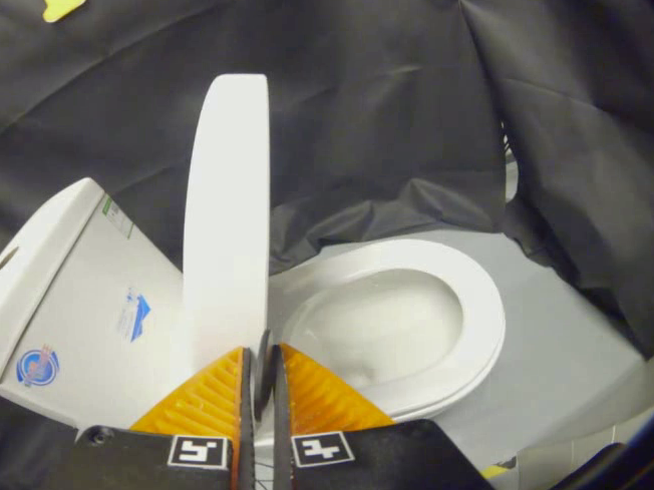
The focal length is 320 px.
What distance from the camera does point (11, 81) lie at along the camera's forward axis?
407 mm

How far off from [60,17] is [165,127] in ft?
1.62

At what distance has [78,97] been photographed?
0.56 meters

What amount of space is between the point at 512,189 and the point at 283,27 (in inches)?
41.39

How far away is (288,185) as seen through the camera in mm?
1045

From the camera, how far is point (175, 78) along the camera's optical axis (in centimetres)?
65.2

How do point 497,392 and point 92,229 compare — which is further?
point 497,392

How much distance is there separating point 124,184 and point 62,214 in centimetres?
62.9

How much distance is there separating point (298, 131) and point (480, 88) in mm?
578

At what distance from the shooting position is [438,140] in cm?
97.4

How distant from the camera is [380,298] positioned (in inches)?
18.80

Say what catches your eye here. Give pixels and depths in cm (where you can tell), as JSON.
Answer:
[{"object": "pale grey floor", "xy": [571, 357]}, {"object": "white plastic toilet lid", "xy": [228, 226]}, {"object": "white boxy water tank", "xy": [58, 306]}, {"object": "black cloth wall", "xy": [369, 75], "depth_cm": 82.2}, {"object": "white oval toilet seat", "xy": [469, 306]}]

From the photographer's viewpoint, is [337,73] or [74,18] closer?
[74,18]

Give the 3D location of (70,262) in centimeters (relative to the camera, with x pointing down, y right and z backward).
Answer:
(3.0, -28.6, -28.2)

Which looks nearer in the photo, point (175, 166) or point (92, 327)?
point (92, 327)

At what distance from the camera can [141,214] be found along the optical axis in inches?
36.06

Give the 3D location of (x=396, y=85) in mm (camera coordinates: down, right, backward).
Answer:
(-530, 234, -840)

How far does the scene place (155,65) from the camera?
602mm
